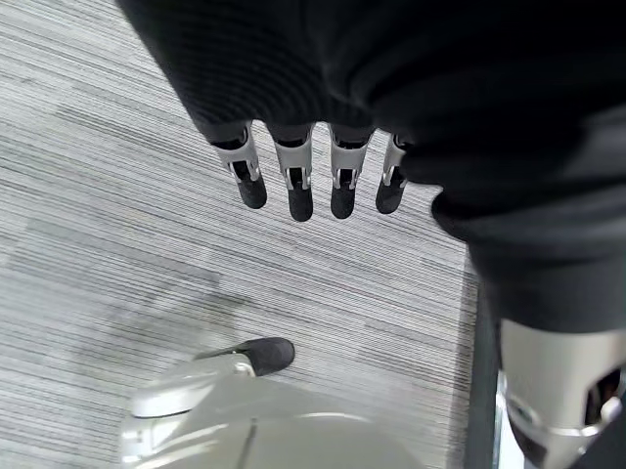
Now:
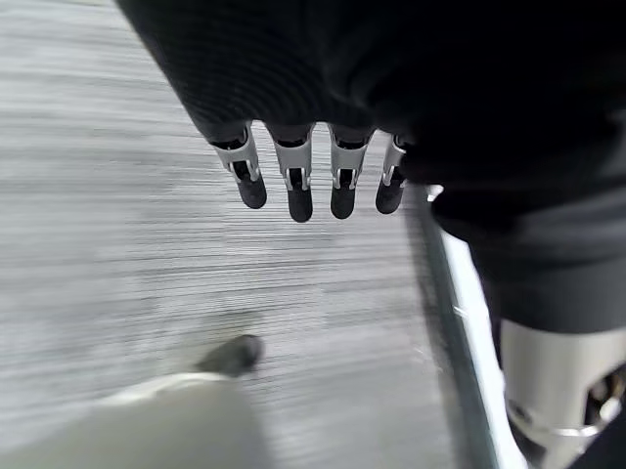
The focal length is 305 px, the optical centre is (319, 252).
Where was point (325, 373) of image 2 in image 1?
[341, 405]
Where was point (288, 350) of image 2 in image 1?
[314, 369]
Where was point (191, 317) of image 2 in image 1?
[240, 304]
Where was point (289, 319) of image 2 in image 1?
[325, 339]
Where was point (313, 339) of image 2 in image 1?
[341, 368]
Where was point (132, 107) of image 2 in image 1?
hidden
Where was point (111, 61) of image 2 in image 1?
hidden
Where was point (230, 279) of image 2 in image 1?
[285, 283]
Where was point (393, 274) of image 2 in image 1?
[437, 333]
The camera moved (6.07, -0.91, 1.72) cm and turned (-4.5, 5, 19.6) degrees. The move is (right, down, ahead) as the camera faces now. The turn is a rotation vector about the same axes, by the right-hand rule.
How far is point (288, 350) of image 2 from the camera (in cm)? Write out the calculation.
Same point in image 1: (314, 369)
Lens distortion: small
Without the rotation = (314, 369) rotated by (4.5, -5, -19.6) degrees = (323, 342)
Parallax in x = 323 - 288 = 35 px
Pixels from centre = 323 - 319 = 4 px
Depth = (focal length · move right - pixels from centre · move ahead) / parallax = (305 · 6.07 - 4 · 1.72) / 35 = (1851.35 - 6.88) / 35 = 1844.47 / 35 = 52.7 cm
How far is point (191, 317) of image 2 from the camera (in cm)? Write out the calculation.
Same point in image 1: (240, 304)
Lens distortion: small
Without the rotation = (240, 304) rotated by (4.5, -5, -19.6) degrees = (231, 309)
Parallax in x = 231 - 191 = 40 px
Pixels from centre = 231 - 319 = -88 px
Depth = (focal length · move right - pixels from centre · move ahead) / parallax = (305 · 6.07 - (-88) · 1.72) / 40 = (1851.35 - (-151.36)) / 40 = 2002.71 / 40 = 50.1 cm
